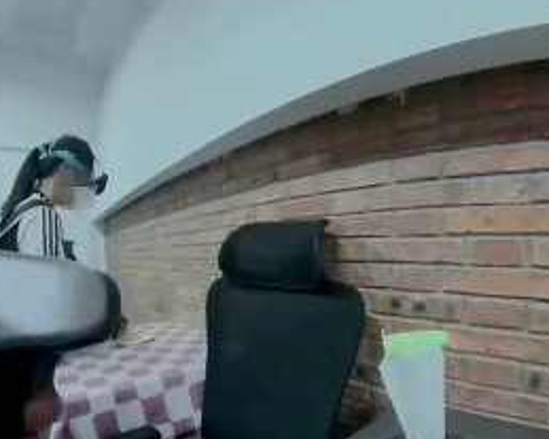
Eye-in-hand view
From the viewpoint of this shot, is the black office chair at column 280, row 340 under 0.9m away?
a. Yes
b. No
a. Yes
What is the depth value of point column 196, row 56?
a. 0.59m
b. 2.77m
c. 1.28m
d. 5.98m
c. 1.28m
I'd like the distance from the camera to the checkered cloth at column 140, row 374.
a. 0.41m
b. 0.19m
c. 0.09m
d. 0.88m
d. 0.88m
